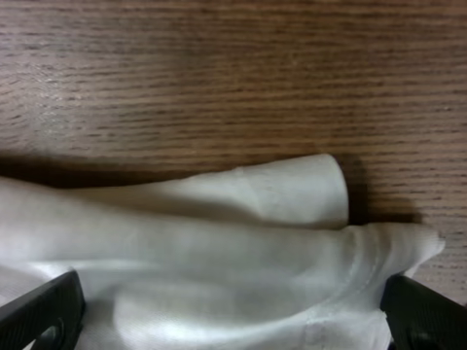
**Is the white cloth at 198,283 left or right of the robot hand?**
Left.

